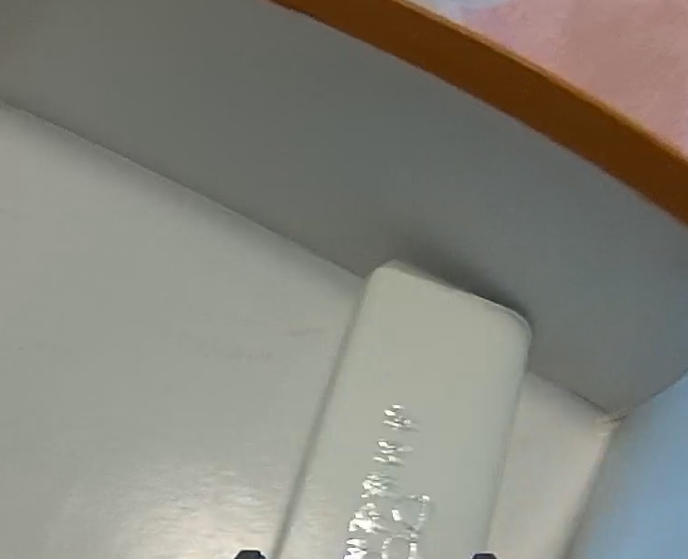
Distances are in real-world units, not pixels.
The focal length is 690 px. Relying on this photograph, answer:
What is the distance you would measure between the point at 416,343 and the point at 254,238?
0.270 feet

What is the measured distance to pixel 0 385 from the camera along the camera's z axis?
21.2cm

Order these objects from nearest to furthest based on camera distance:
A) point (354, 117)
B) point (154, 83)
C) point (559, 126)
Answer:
point (559, 126) < point (354, 117) < point (154, 83)

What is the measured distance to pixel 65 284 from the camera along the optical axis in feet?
0.759

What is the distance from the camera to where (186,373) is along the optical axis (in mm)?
223

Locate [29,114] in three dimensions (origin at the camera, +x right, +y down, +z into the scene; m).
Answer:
(-0.126, -0.071, 0.261)

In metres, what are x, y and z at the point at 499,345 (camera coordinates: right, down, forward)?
(0.044, 0.018, 0.196)

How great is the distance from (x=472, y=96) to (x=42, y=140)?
177mm

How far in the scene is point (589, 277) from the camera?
18.4cm

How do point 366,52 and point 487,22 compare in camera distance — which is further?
point 487,22

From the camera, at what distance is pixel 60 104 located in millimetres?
247

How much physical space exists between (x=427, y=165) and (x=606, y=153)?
0.163 ft

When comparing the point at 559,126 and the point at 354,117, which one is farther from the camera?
the point at 354,117

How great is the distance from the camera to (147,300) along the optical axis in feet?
0.764

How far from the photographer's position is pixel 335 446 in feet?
0.550

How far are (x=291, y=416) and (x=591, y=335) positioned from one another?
0.097m

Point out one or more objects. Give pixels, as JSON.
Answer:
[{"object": "white box", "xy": [414, 485]}]

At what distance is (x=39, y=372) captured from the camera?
8.50 inches
